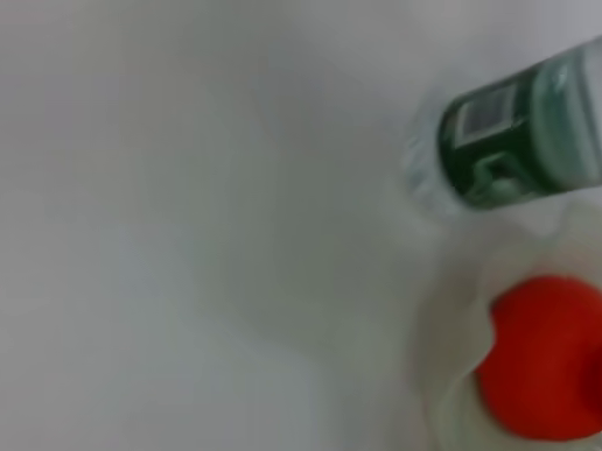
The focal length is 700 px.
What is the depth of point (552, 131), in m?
0.288
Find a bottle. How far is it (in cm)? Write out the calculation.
Position in the image: (531, 134)
Edges: (510, 75), (559, 192)
Span in pixels = √((559 − 510)² + (192 − 75)²) = 127 px
Real span ≈ 5.6 cm
Depth = focal length × real span ÷ span in pixels = 700 × 5.6 ÷ 127 = 30.9 cm
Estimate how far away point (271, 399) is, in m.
0.317
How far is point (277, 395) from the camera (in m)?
0.319
